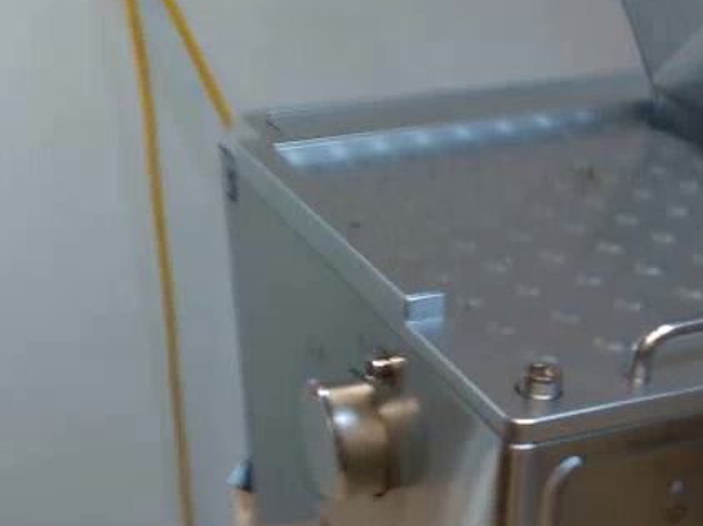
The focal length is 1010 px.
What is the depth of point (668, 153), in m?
0.37
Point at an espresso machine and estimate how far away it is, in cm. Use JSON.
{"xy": [520, 295], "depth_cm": 26.5}
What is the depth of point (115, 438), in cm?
117.8
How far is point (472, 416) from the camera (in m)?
0.23
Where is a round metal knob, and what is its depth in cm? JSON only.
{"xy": [345, 436], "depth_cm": 28.6}
